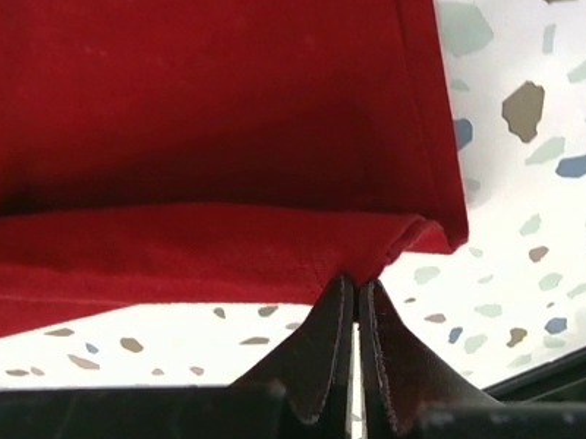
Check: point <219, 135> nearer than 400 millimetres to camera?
yep

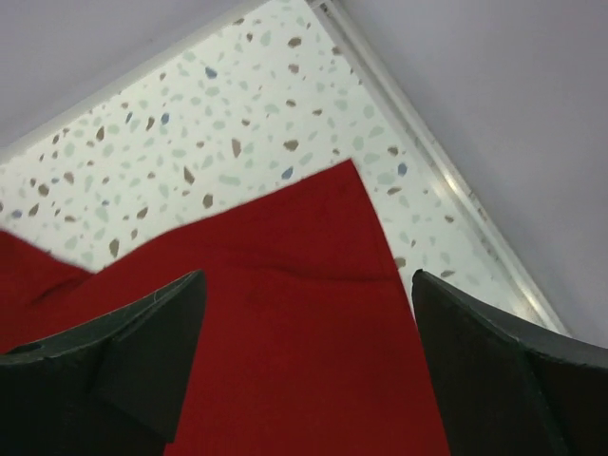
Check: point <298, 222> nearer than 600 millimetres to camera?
yep

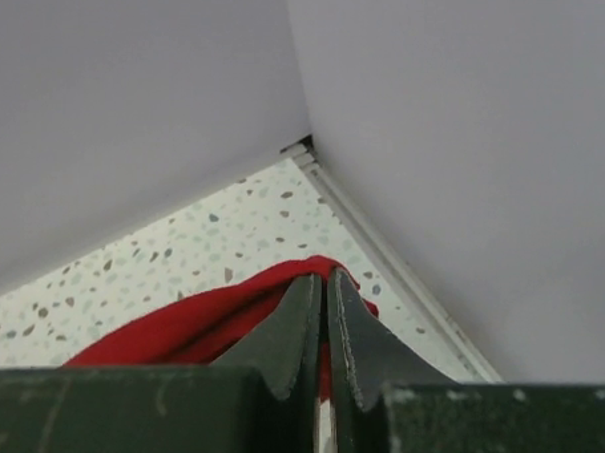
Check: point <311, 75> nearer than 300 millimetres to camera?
nope

